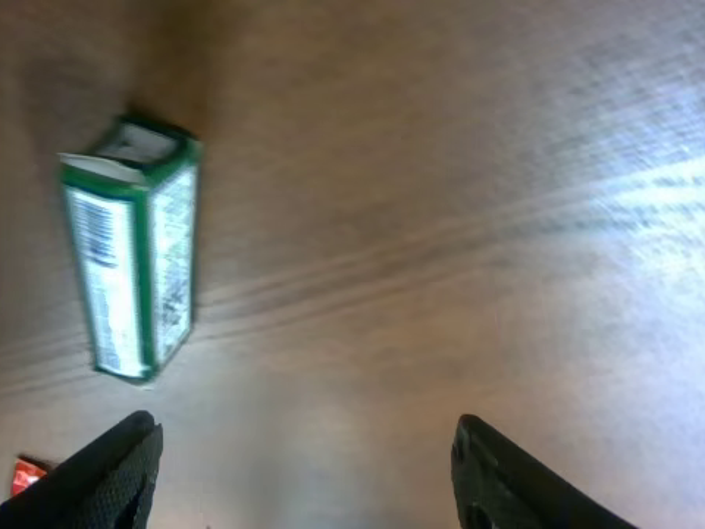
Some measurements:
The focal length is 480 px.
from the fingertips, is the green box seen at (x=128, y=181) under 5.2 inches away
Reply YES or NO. YES
